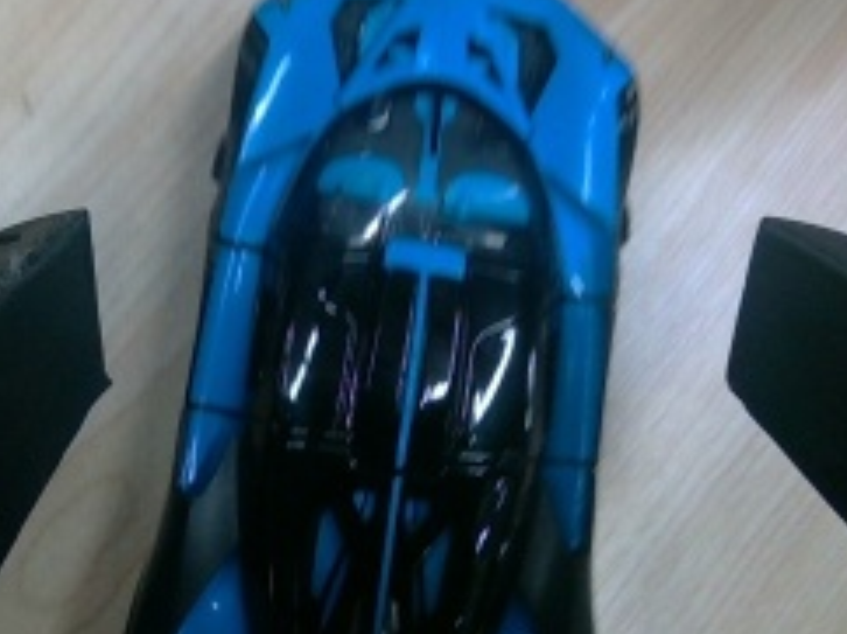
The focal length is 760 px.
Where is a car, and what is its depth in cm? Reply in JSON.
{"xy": [379, 516], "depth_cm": 10.2}
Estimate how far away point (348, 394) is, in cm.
10.6
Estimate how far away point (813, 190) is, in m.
0.148
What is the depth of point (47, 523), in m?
0.130
